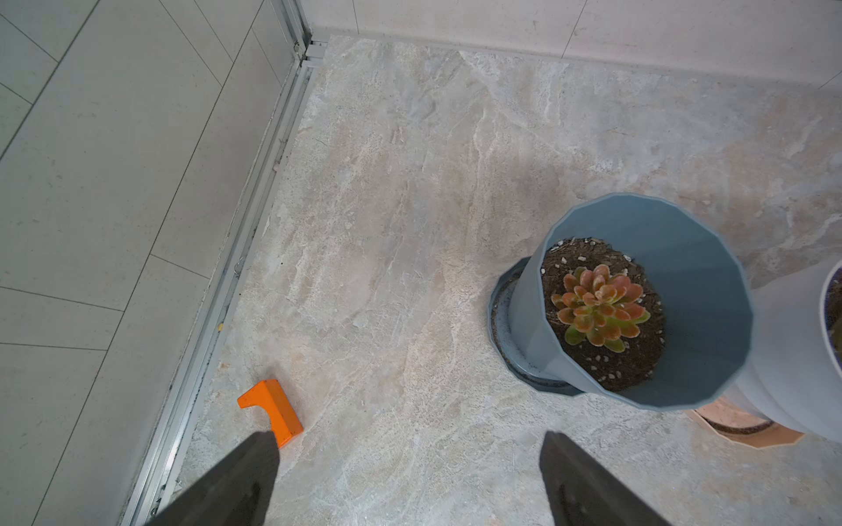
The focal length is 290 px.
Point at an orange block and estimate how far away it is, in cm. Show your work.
Location: (272, 410)
Opposite edges: (253, 386), (293, 438)
Apparent span = sqrt((293 - 253)**2 + (438 - 386)**2) = 66 px
Physical span ~ 5.9 cm
Distance from the camera = focal length * physical span / apparent span = 290 * 5.9 / 66 = 25.9 cm
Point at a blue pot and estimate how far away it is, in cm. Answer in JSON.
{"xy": [683, 218], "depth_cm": 21.3}
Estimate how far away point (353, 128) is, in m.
0.39
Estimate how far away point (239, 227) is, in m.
0.39
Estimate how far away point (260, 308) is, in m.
0.33
